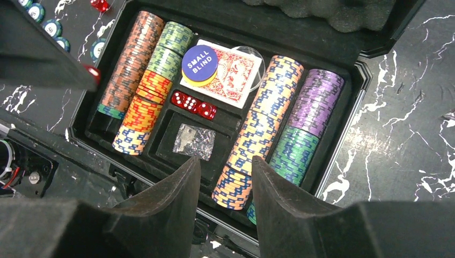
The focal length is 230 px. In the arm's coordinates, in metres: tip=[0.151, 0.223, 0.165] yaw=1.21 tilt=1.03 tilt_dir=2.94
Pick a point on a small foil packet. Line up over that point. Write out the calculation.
Small foil packet: at (195, 139)
Where the gripper would land: (256, 161)
Gap right in the picture: about -0.080 m
Gap up in the picture: about 0.030 m
Picture right, in the arm's axes = (cos(yaw), sin(yaw)) = (cos(1.21), sin(1.21)) = (0.353, 0.936)
Picture up, in the arm's axes = (-sin(yaw), cos(yaw)) = (-0.936, 0.353)
Move = gap right * picture right + gap up * picture up = -0.080 * (0.353, 0.936) + 0.030 * (-0.936, 0.353) = (-0.056, -0.064) m
Goal = tip + move = (0.151, 0.223) + (-0.056, -0.064) = (0.095, 0.159) m
Length of the move = sqrt((-0.056)^2 + (-0.064)^2) = 0.085 m
Already lined up (within 0.02 m)? 0.085 >= 0.02, so no
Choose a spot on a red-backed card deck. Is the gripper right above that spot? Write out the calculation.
Red-backed card deck: at (228, 88)
Where the gripper would land: (256, 161)
Gap right in the picture: about -0.028 m
Gap up in the picture: about 0.088 m
Picture right, in the arm's axes = (cos(yaw), sin(yaw)) = (cos(1.21), sin(1.21)) = (0.353, 0.936)
Picture up, in the arm's axes = (-sin(yaw), cos(yaw)) = (-0.936, 0.353)
Move = gap right * picture right + gap up * picture up = -0.028 * (0.353, 0.936) + 0.088 * (-0.936, 0.353) = (-0.092, 0.005) m
Goal = tip + move = (0.151, 0.223) + (-0.092, 0.005) = (0.059, 0.228) m
Length of the move = sqrt((-0.092)^2 + 0.005^2) = 0.092 m
Lined up (within 0.02 m)? 0.092 >= 0.02, so no
